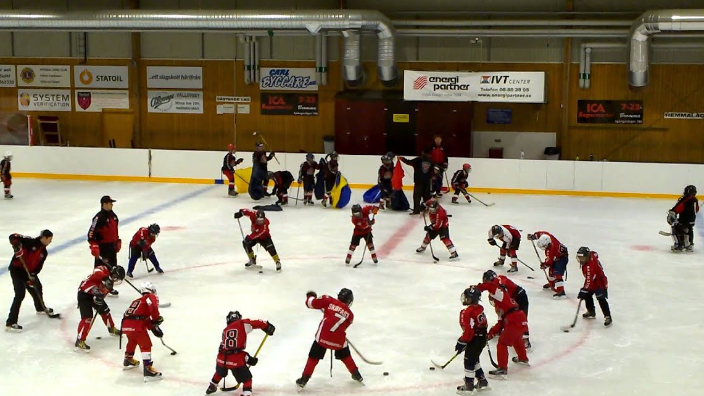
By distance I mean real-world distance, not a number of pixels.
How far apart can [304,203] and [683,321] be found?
9448mm

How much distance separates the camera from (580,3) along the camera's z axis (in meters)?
22.5

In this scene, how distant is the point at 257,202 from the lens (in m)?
18.4

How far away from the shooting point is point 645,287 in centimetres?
1166

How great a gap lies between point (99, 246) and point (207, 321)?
173 cm

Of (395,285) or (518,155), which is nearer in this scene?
(395,285)

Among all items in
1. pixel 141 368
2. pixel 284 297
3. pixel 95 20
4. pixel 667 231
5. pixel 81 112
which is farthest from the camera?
pixel 81 112

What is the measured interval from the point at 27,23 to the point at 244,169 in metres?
6.95

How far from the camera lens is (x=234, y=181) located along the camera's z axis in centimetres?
1933

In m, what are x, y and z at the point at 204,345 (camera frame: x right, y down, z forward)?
(-1.49, 1.49, 9.06)

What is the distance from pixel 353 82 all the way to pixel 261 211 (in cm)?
1106

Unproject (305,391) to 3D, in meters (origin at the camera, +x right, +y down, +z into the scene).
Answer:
(-0.41, 1.68, 7.79)

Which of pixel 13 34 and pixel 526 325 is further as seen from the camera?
pixel 13 34

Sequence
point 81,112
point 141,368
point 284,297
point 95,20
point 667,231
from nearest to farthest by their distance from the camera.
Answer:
point 141,368, point 284,297, point 667,231, point 95,20, point 81,112

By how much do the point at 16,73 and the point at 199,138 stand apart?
5.61 meters

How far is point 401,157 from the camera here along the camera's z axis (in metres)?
18.9

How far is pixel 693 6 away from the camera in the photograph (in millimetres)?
21835

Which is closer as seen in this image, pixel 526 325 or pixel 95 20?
pixel 526 325

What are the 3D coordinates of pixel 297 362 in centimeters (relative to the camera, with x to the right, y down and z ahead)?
(-52, 157, 856)

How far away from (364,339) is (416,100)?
1349 cm

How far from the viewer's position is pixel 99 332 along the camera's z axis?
369 inches

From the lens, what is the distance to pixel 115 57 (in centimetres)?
2484

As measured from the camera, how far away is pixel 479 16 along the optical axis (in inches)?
896
